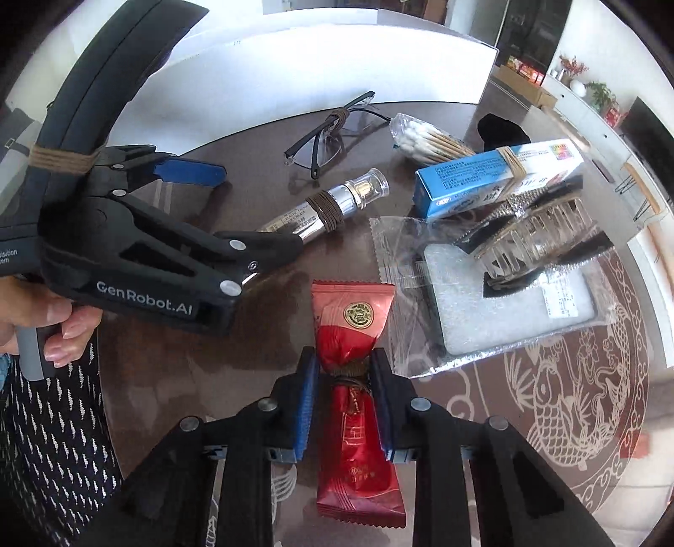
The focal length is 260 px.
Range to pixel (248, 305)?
Looks like 14.3 centimetres.
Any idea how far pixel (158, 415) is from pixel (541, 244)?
Just about 24.1 centimetres.
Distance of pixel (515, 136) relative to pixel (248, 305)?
Straight line: 25.2 centimetres.
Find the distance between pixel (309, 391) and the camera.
Looks like 9.4 centimetres.
